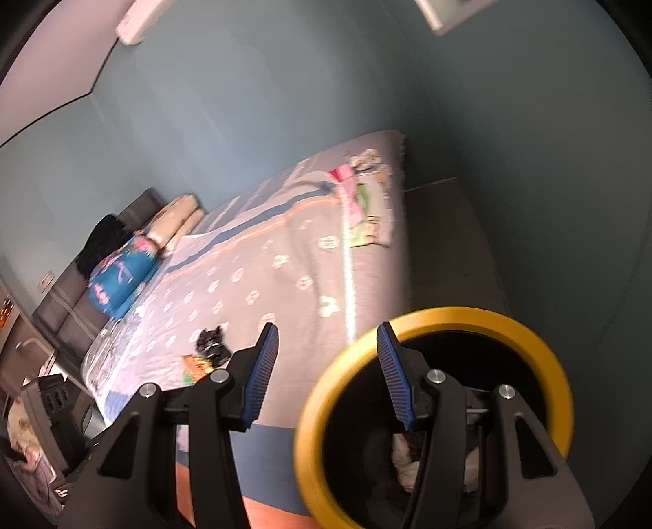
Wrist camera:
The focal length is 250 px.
What is the distance between the camera and the spot at pixel (140,358) (millimetres)? Answer in a sentence.

It's 708 mm away.

What is the distance between the camera and the spot at pixel (379,302) (millimetres)? Answer in a sentence.

It's 454 mm away.

What is the distance between the camera and the spot at pixel (353,209) (millimetres)? Answer in a sentence.

It's 649 mm away.

What is the distance between the camera and the spot at pixel (456,279) (millimetres)? Answer in a sentence.

It's 925 mm away.

What is the distance between the camera and the spot at pixel (180,141) (millimetres)? Answer in a sentence.

It's 1708 mm away.

